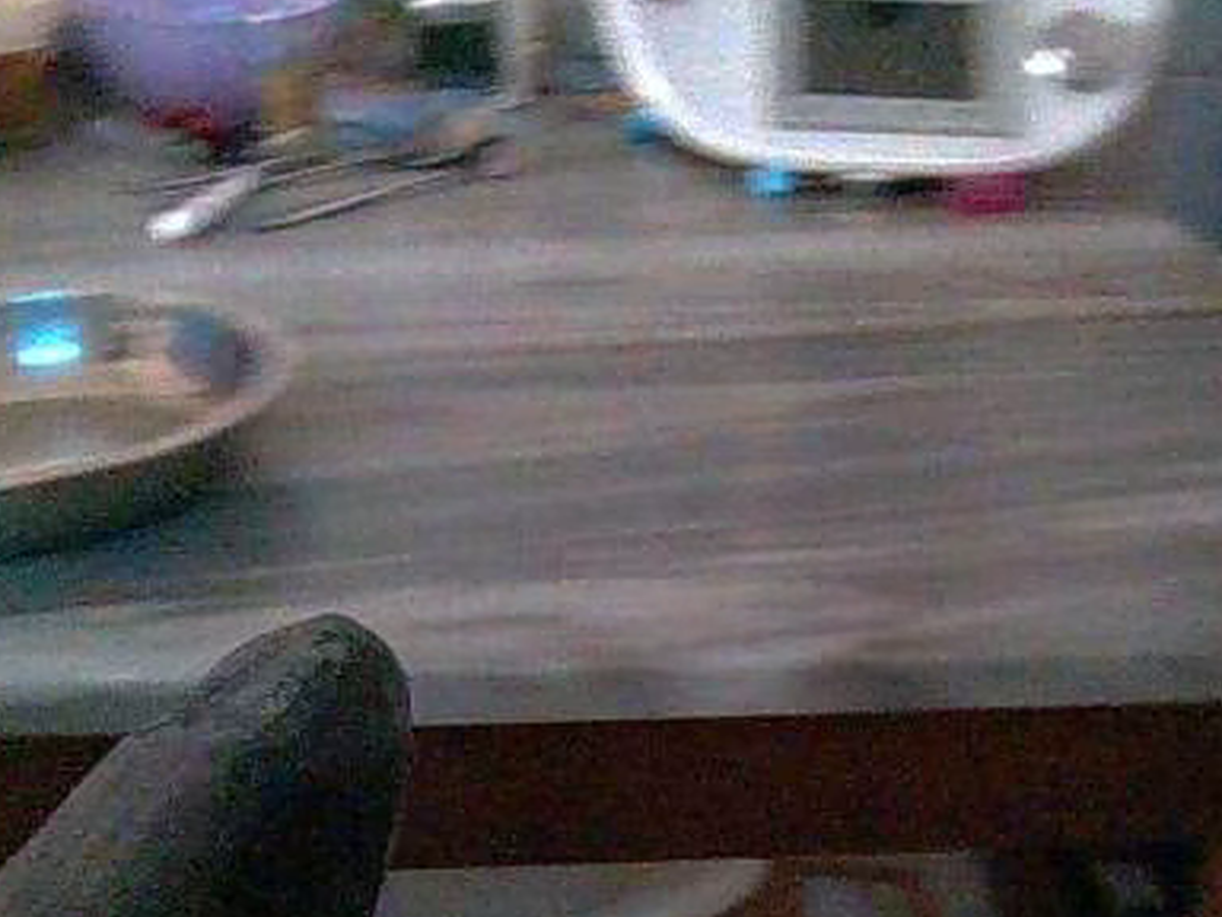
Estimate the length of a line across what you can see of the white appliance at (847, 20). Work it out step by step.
Real span: about 27.3 cm
Edge pixels: (599, 20), (1166, 20)
Apparent span = 1166 - 599 = 567 px
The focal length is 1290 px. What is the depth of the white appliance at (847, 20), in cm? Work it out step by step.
Distance from the camera = focal length * real span / apparent span = 1290 * 27.3 / 567 = 62.1 cm
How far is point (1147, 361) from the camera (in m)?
0.456
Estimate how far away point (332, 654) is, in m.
0.089
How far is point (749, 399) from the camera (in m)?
0.410
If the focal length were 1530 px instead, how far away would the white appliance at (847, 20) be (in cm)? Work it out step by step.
Distance from the camera = focal length * real span / apparent span = 1530 * 27.3 / 567 = 73.7 cm
